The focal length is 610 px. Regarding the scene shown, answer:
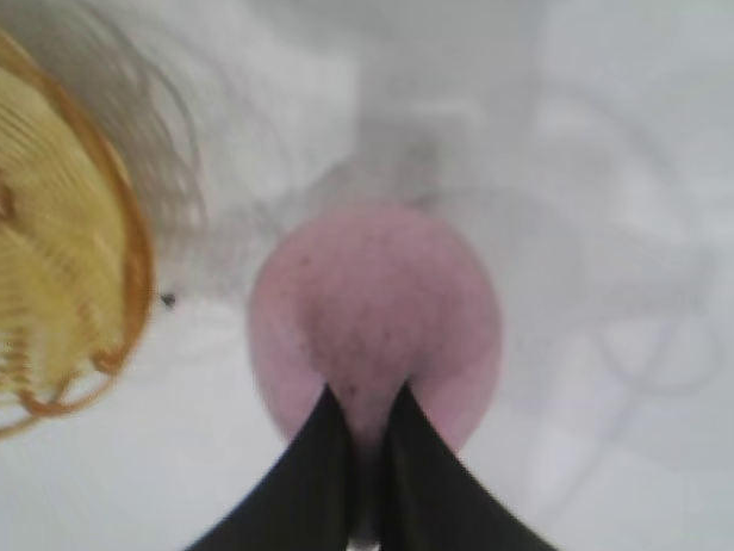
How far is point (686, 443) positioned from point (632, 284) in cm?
5.7

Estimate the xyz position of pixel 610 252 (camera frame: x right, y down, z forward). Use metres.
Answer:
(0.066, -0.006, 0.167)

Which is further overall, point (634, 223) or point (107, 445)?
point (107, 445)

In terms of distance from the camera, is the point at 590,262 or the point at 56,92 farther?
the point at 590,262

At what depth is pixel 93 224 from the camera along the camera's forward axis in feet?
0.53

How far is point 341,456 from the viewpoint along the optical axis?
0.296ft

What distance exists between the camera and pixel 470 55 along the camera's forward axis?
0.15m

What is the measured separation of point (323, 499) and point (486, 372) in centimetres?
11.4

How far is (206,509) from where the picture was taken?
0.722 ft

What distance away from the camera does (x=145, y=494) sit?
220 mm

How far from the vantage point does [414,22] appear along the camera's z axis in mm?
148

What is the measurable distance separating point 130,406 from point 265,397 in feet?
0.15

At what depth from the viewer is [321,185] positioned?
0.548 feet

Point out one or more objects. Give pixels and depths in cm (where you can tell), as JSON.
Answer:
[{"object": "peach", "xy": [378, 313]}, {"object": "basket", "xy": [50, 289], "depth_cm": 17.3}]

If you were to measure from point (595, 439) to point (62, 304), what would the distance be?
0.536 ft

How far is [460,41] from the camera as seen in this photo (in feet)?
0.49

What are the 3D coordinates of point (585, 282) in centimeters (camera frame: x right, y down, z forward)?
(6.1, 0.2, 17.1)
